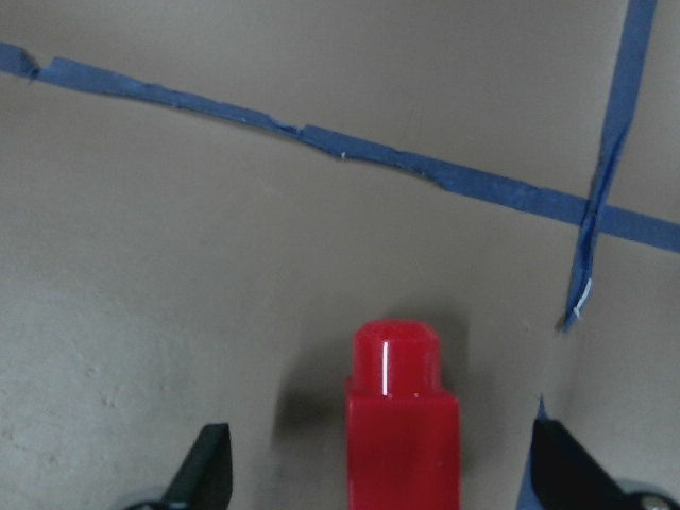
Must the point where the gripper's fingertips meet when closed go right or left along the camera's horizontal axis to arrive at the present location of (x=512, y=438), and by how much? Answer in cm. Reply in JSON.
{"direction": "right", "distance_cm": 4.6}

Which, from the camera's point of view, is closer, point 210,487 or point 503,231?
point 210,487

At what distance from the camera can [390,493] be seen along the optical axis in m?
0.134

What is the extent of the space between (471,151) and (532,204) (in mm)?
28

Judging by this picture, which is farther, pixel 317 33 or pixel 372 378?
pixel 317 33

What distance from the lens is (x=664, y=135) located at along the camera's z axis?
0.573 feet

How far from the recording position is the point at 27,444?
0.535 feet

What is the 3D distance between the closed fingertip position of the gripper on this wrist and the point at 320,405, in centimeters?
2.1

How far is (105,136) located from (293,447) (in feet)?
0.406

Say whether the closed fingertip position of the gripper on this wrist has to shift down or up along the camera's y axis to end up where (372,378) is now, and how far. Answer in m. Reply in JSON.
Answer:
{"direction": "up", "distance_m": 0.022}

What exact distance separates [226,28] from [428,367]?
13.3 cm

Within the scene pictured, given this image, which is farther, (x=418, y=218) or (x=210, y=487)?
(x=418, y=218)

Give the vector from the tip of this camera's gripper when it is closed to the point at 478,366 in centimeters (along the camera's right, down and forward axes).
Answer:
(3.5, -2.0, 0.8)

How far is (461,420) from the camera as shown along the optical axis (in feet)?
0.548

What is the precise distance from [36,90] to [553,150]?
18.1 cm

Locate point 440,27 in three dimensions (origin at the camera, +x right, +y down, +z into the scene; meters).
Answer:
(0.035, -0.081, 0.175)

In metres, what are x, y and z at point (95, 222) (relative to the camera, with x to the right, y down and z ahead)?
(-0.084, -0.011, 0.168)

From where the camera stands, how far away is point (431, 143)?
0.172 meters

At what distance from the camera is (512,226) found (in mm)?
171

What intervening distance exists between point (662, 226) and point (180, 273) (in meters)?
0.168

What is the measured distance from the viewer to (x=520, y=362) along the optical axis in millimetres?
169

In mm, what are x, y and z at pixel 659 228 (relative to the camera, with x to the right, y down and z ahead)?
(111, -9, 173)

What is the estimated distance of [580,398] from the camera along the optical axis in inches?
6.63

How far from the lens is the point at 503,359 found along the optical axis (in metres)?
0.169

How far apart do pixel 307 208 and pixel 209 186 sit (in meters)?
0.034
